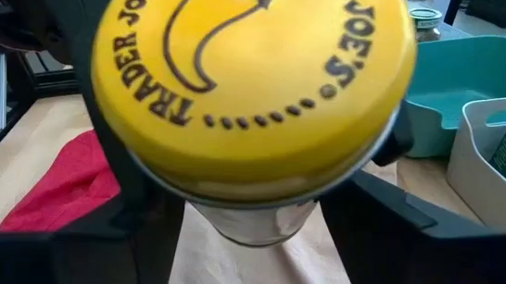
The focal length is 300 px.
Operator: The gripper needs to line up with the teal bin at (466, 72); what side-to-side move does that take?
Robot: Roughly 32.1 centimeters to the right for the teal bin at (466, 72).
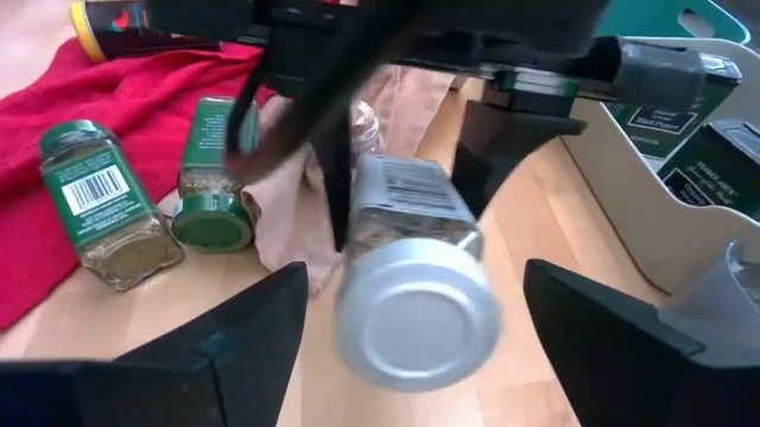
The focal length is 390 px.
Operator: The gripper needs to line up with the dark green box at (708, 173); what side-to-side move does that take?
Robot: Roughly 19.5 centimeters to the right for the dark green box at (708, 173).
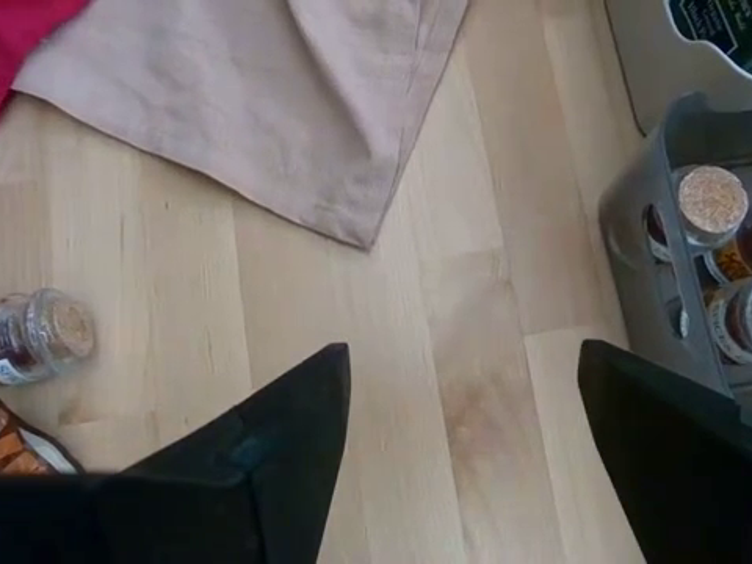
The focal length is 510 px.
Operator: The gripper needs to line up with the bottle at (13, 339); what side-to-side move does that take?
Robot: Roughly 18.5 centimeters to the left for the bottle at (13, 339).
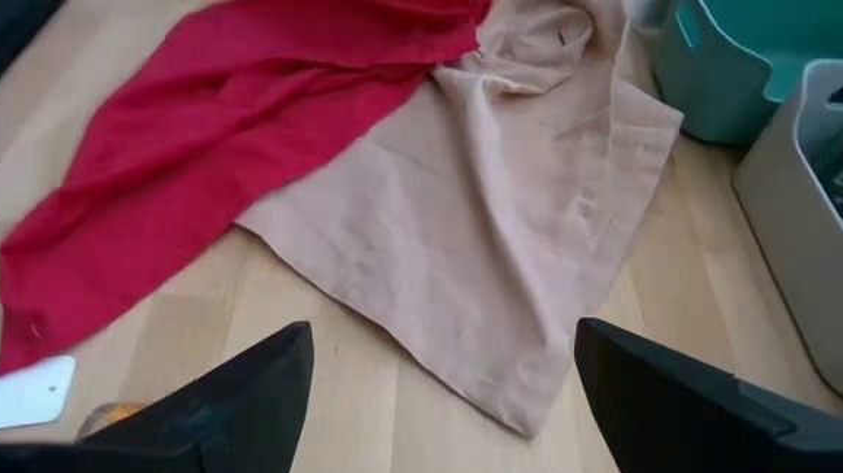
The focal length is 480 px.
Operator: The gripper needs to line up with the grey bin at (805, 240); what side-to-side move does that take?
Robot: Roughly 21.8 centimeters to the right for the grey bin at (805, 240).
